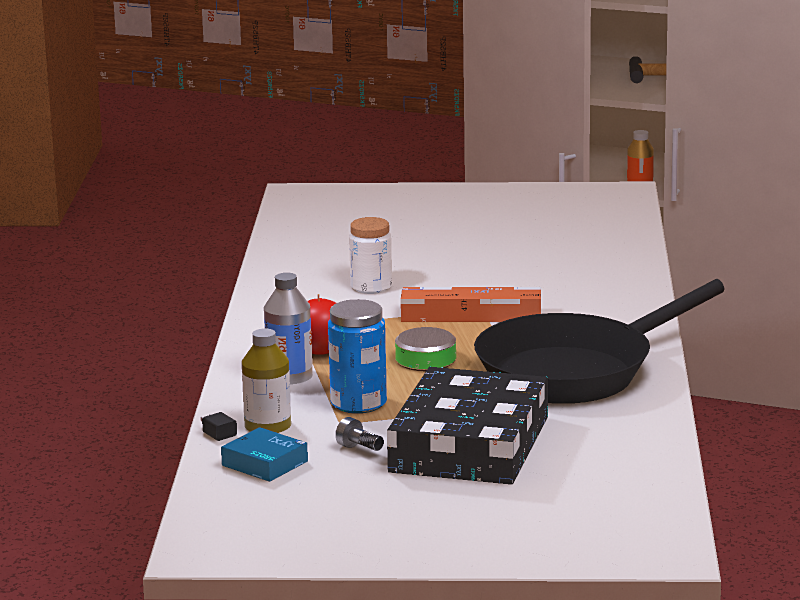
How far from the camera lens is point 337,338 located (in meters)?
3.125

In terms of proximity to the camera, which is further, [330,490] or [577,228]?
[577,228]

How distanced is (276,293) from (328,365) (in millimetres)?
147

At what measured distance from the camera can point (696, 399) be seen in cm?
486.7

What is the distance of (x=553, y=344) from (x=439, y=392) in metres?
0.329

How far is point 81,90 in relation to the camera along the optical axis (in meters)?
6.244

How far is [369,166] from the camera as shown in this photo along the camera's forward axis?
6343 mm

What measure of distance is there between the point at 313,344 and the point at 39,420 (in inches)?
64.87

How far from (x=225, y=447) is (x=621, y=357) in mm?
615

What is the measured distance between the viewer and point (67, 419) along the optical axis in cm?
483.9

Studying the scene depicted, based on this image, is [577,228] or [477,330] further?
[577,228]

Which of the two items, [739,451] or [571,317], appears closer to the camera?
[571,317]

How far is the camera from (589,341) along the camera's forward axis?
3.342 meters

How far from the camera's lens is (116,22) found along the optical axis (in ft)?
23.195

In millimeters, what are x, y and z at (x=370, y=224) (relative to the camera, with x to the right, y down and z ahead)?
(-44, -113, 3551)

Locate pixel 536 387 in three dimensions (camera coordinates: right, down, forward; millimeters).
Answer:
(177, 113, 3080)

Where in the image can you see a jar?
(370, 255)

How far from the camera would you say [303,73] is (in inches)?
271.31
